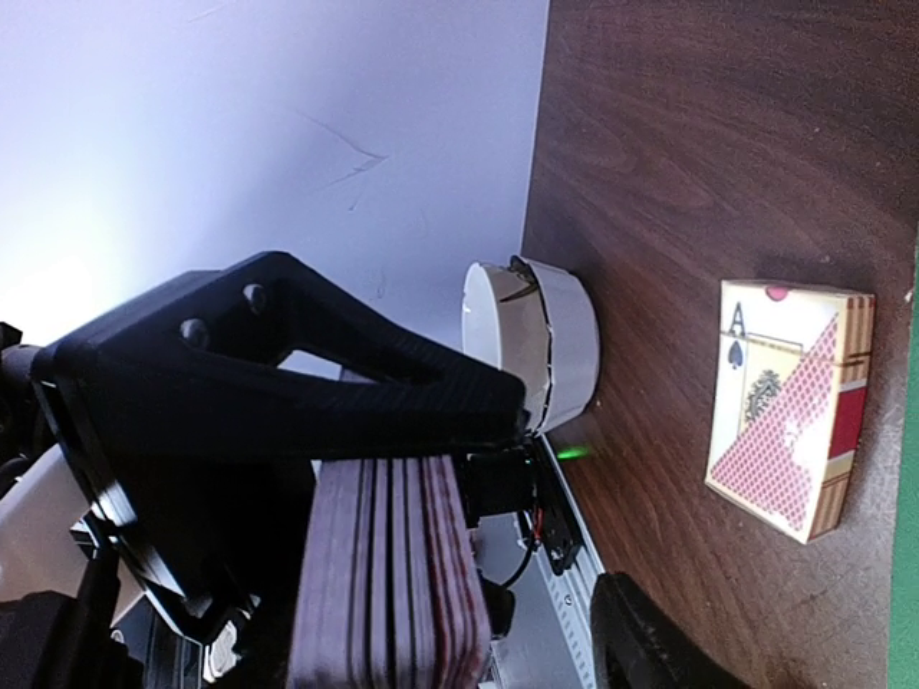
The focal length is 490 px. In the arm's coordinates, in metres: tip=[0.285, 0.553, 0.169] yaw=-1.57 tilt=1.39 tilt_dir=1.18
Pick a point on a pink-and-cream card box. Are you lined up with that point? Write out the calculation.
Pink-and-cream card box: at (796, 340)
Spot straight below the gripper: (474, 601)
Error right in the image ≈ -0.033 m, after correcting for the viewing angle (in raw pixels, the point is right of the landing spot)
Error up in the image ≈ 0.051 m
Image right, in the arm's axes = (cos(yaw), sin(yaw)) = (cos(-1.57), sin(-1.57)) = (0.001, -1.000)
Image up, in the arm's axes = (-sin(yaw), cos(yaw)) = (1.000, 0.001)
Move = error right × image right + error up × image up = -0.033 × (0.001, -1.000) + 0.051 × (1.000, 0.001) = (0.051, 0.033) m
New position = tip + move = (0.285, 0.553) + (0.051, 0.033) = (0.336, 0.586) m
Length of the move = √(0.051² + 0.033²) = 0.061 m
Lined up (within 0.02 m)? 0.061 ≥ 0.02, so no
